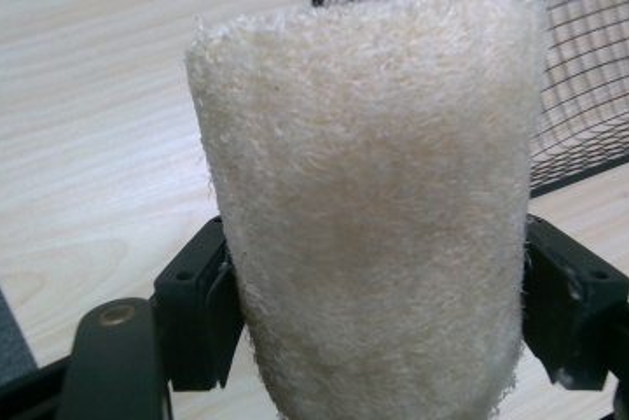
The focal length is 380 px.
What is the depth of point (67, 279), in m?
0.222
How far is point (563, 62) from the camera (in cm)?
27.1
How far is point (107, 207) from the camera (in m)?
0.224
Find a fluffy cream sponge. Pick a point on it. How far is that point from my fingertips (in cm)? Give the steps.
Where the fingertips would meet: at (369, 235), depth ≈ 11.4 cm
Fluffy cream sponge: at (366, 100), depth ≈ 5.1 cm
Forward = object depth - fingertip depth = 5.1 - 11.4 = -6.3 cm
Right of the fingertips ≈ -0.6 cm
Down from the fingertips ≈ -2.2 cm
Distance = sqrt(forward^2 + right^2 + down^2) = sqrt((-6.3)^2 + (-0.6)^2 + (-2.2)^2) = 6.7 cm
